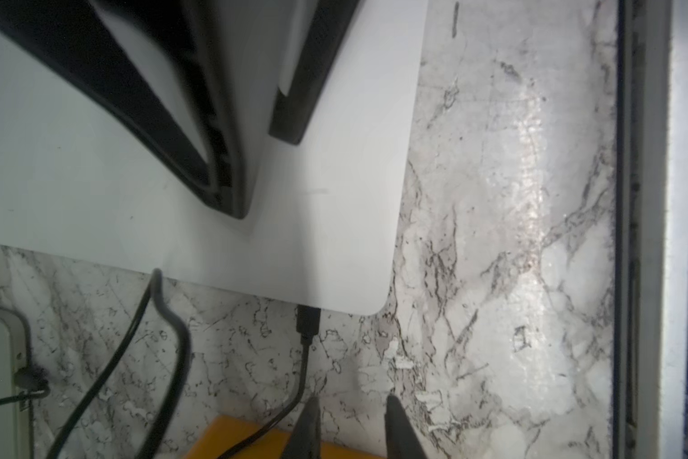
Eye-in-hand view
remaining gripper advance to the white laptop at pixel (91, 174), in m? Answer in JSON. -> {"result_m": 0.070}
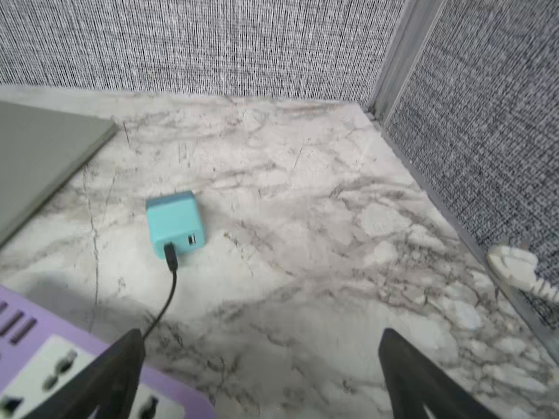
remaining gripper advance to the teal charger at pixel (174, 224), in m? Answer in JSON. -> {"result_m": 0.100}
